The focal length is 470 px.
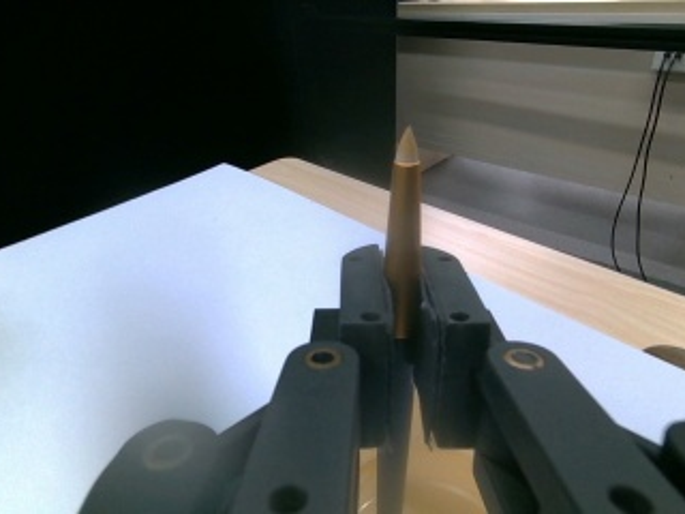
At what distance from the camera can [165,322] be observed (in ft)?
1.184

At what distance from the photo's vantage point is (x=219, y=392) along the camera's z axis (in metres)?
0.296

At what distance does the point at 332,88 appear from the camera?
4.515ft

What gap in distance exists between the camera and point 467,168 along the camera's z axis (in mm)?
2087

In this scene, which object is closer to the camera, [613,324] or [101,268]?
[613,324]

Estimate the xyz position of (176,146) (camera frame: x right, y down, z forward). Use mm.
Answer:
(-430, -286, 1216)

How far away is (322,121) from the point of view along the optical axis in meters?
1.448

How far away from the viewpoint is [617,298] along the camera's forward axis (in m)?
0.357

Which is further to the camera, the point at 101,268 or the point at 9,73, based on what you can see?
the point at 9,73

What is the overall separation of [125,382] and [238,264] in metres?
0.141

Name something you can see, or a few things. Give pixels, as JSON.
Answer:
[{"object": "thin brush handle", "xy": [401, 230]}]

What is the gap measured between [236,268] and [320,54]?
43.84 inches

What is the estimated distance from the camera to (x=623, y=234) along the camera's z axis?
138.5 cm

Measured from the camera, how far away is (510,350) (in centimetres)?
7.1

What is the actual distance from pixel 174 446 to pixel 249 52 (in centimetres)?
140.1

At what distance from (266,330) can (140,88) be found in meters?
0.987

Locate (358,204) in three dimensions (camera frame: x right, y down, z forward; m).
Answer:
(0.018, -0.060, 0.534)

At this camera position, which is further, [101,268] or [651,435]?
[101,268]
